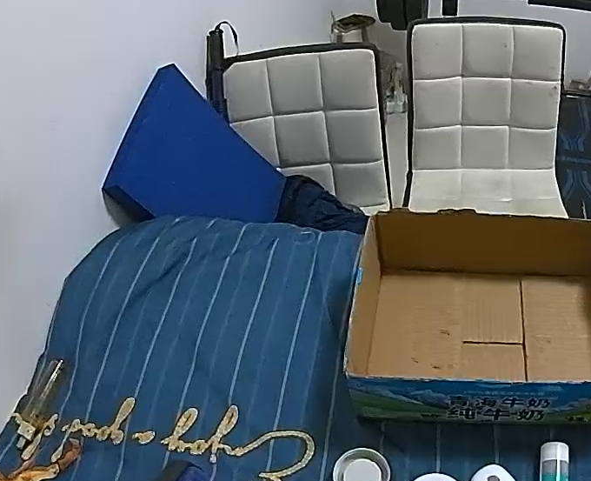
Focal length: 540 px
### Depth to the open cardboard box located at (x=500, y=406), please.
It's roughly 52.5cm from the lens.

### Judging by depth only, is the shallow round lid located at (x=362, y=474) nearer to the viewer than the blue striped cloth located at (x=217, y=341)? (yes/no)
yes

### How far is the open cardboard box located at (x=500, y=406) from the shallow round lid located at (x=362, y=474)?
I get 17.0cm.

